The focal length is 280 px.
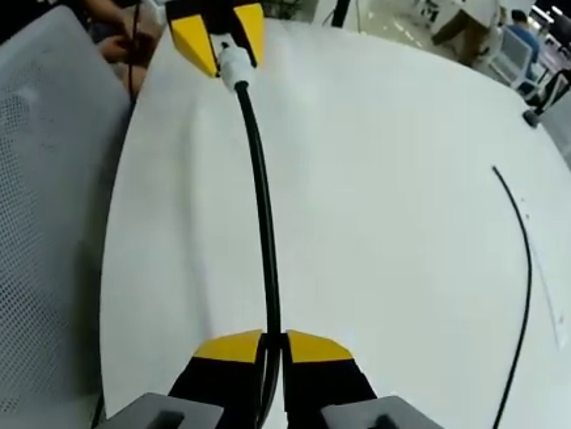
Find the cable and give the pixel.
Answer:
(263,227)

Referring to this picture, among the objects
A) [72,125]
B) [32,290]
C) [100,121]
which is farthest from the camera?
[100,121]

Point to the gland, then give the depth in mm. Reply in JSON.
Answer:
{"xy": [236, 68], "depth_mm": 151}

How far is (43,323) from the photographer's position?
0.14m

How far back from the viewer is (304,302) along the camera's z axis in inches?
8.68

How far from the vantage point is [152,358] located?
0.17 meters

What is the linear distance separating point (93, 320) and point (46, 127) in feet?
0.59

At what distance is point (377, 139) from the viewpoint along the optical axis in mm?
340

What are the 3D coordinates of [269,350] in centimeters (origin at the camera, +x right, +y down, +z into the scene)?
(-0.6, 6.0, 11.1)

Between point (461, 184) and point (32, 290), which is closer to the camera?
point (32, 290)

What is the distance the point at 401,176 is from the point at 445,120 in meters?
0.21

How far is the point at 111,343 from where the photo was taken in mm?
168

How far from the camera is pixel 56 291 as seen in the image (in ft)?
0.53

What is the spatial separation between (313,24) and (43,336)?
682mm

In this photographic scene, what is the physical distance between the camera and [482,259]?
28.2 centimetres

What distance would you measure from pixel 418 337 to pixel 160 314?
22.6 centimetres

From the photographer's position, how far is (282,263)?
23.3 centimetres

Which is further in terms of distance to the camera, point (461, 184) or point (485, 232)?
point (461, 184)

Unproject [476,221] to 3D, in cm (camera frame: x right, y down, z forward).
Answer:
(25.7, 1.2, 31.1)
